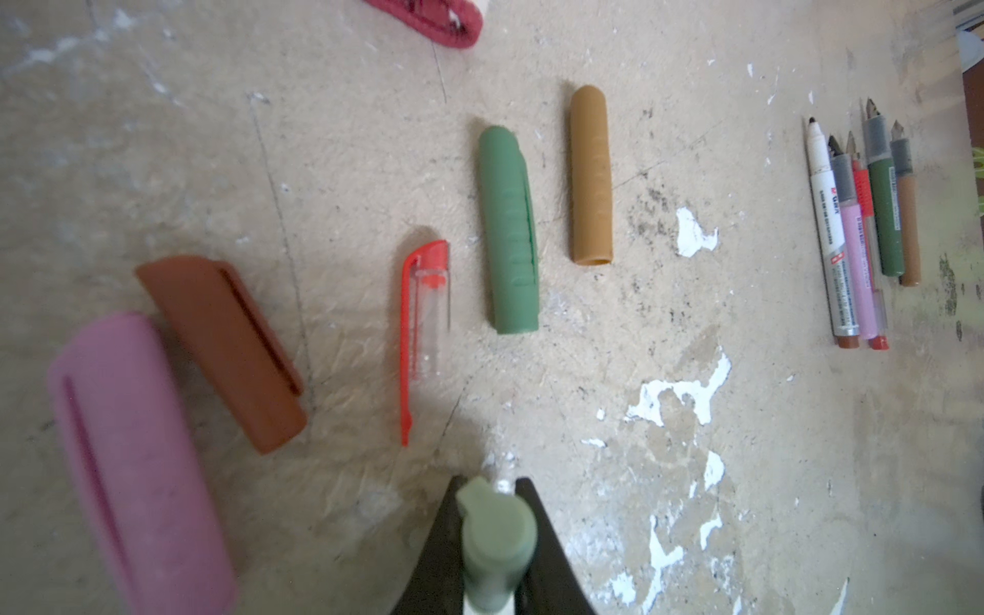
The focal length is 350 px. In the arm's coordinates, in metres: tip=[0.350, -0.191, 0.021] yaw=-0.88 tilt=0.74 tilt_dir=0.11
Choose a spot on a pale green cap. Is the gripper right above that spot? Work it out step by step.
Pale green cap: pixel (497, 538)
Where the gripper would land: (480, 490)
Gap right in the image ≈ -0.013 m (measured parallel to the ground, though from here the point appears right of the landing spot)
Gap up in the image ≈ 0.004 m
Image right, in the arm's axes = (cos(yaw), sin(yaw)) = (cos(-0.88), sin(-0.88)) = (0.637, -0.771)
Image up, in the arm's axes = (-sin(yaw), cos(yaw)) = (0.771, 0.637)
Move = gap right × image right + gap up × image up = -0.013 × (0.637, -0.771) + 0.004 × (0.771, 0.637) = (-0.005, 0.013) m
Target = tip + move = (0.350, -0.191) + (-0.005, 0.013) = (0.345, -0.178) m
Distance to move = √((-0.005)² + 0.013²) = 0.014 m
Lined up (within 0.02 m)? 0.014 < 0.02, so yes
